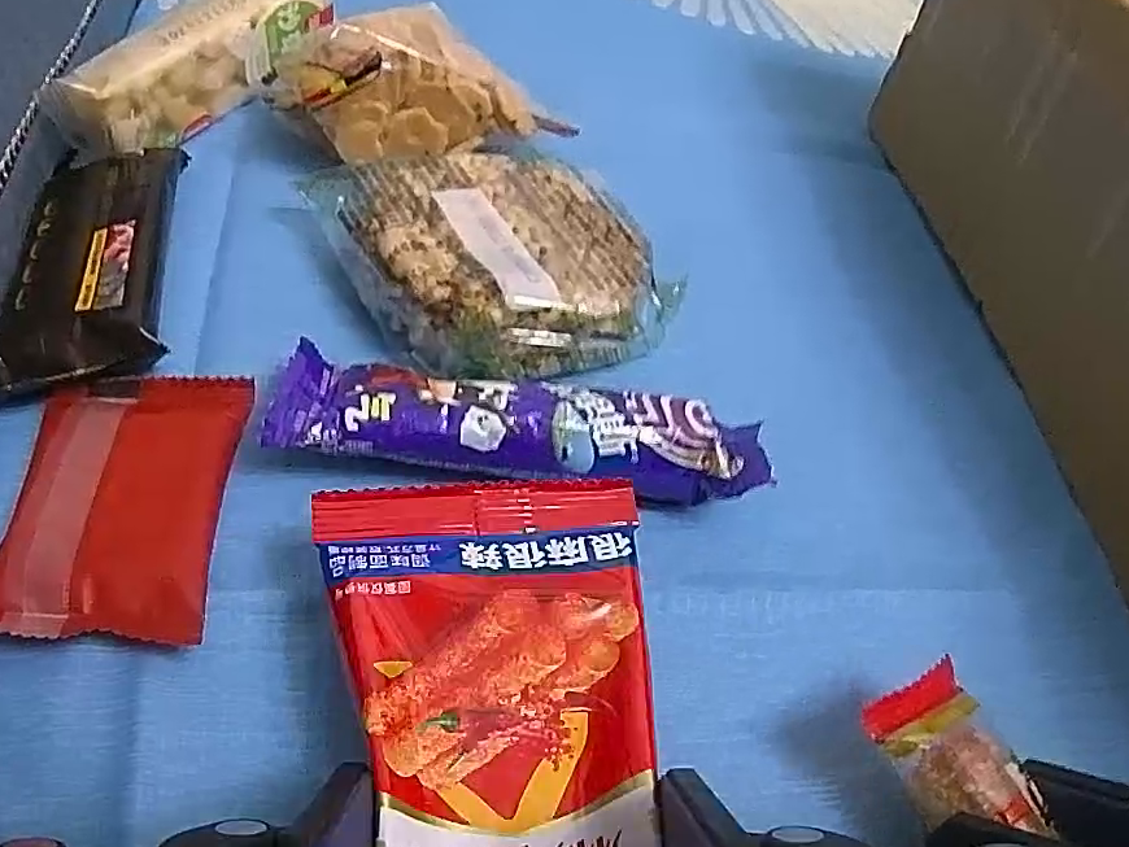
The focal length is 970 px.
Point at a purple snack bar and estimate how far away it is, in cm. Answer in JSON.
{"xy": [518, 429], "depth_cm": 21.5}
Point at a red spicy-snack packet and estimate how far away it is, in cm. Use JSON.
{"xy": [511, 728], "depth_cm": 15.9}
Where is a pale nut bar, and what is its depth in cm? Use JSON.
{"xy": [174, 66], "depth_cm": 28.2}
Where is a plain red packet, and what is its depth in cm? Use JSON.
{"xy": [103, 520], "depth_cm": 19.4}
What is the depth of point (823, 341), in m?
0.29
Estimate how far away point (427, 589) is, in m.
0.17
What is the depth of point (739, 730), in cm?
20.5
